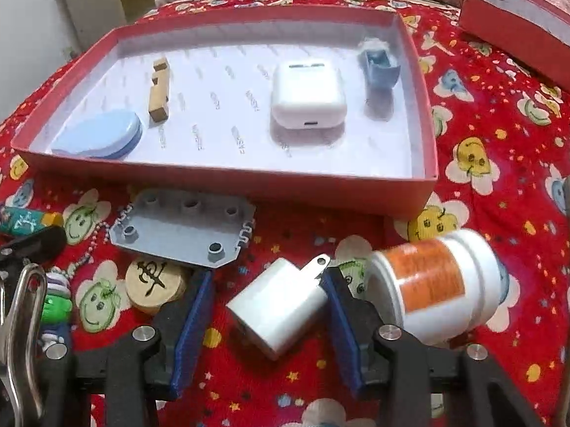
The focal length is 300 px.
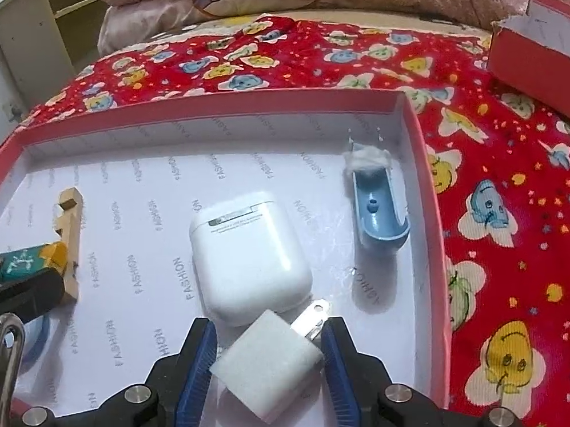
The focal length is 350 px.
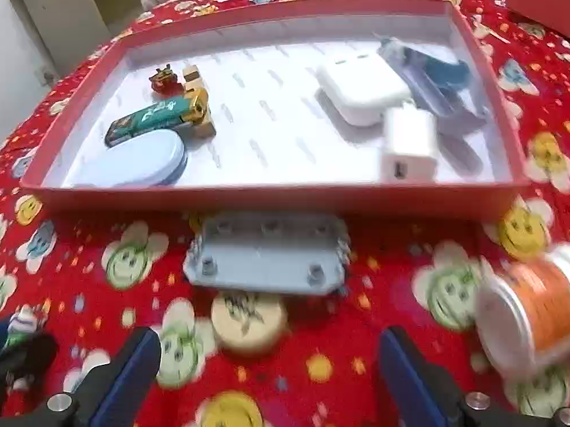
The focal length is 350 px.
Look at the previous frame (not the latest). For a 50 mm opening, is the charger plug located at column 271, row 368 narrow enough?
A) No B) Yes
B)
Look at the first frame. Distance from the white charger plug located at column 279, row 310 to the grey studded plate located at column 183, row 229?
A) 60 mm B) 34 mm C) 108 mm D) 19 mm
A)
